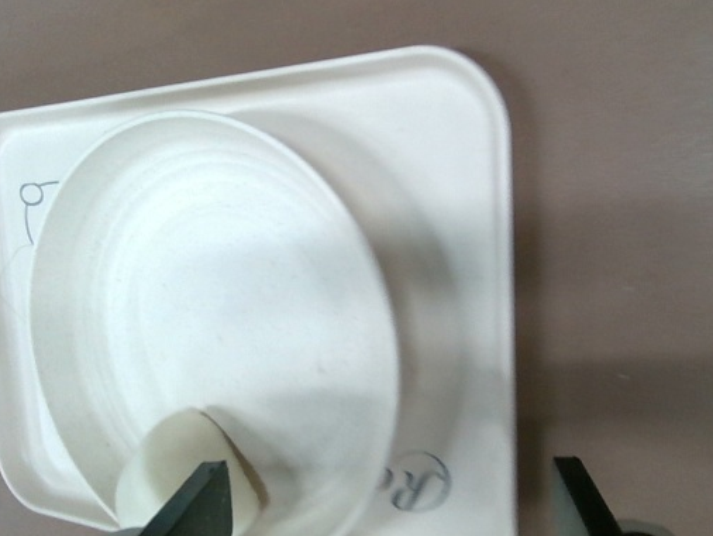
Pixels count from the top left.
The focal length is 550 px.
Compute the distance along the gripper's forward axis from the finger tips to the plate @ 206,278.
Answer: about 10 centimetres
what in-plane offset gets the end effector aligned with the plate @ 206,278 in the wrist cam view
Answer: left: 9 centimetres, up: 4 centimetres
